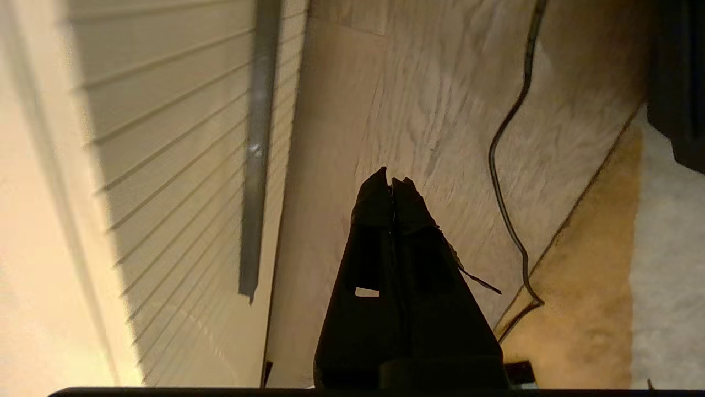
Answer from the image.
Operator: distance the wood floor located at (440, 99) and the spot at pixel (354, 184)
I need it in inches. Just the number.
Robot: 7.9
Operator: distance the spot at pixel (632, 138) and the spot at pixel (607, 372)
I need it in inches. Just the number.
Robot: 22.6
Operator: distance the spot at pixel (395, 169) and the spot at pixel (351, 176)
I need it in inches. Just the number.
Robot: 3.0
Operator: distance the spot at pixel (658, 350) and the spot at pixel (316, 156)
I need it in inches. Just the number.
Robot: 31.6
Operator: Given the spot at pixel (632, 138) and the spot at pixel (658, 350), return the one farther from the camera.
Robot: spot at pixel (658, 350)
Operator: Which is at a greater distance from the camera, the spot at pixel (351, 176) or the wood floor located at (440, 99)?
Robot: spot at pixel (351, 176)
